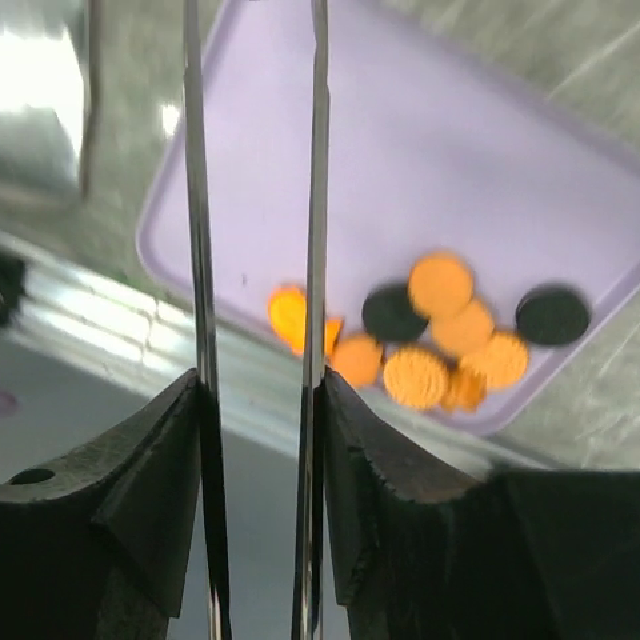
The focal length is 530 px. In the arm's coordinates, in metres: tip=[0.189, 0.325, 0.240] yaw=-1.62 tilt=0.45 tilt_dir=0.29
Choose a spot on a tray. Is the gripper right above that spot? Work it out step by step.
Tray: pixel (452, 159)
Spot straight below the gripper: (329, 200)
Offset right in the image ≈ 0.075 m
Offset up in the image ≈ 0.029 m
Image right, in the arm's axes = (cos(yaw), sin(yaw)) = (cos(-1.62), sin(-1.62)) = (-0.049, -0.999)
Image up, in the arm's axes = (-sin(yaw), cos(yaw)) = (0.999, -0.049)
Move = offset right · image right + offset up · image up = 0.075 · (-0.049, -0.999) + 0.029 · (0.999, -0.049) = (0.025, -0.076) m
Goal = tip + move = (0.189, 0.325) + (0.025, -0.076) = (0.214, 0.249) m
Distance to move = √(0.025² + (-0.076)²) = 0.080 m
Lined up (within 0.02 m)? 0.080 ≥ 0.02, so no
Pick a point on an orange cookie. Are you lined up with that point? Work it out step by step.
Orange cookie: pixel (414, 372)
Spot straight below the gripper: (329, 200)
Offset right in the image ≈ 0.065 m
Offset up in the image ≈ -0.118 m
Image right, in the arm's axes = (cos(yaw), sin(yaw)) = (cos(-1.62), sin(-1.62)) = (-0.049, -0.999)
Image up, in the arm's axes = (-sin(yaw), cos(yaw)) = (0.999, -0.049)
Move = offset right · image right + offset up · image up = 0.065 · (-0.049, -0.999) + (-0.118) · (0.999, -0.049) = (-0.121, -0.059) m
Goal = tip + move = (0.189, 0.325) + (-0.121, -0.059) = (0.068, 0.266) m
Distance to move = √((-0.121)² + (-0.059)²) = 0.135 m
Lined up (within 0.02 m)? 0.135 ≥ 0.02, so no
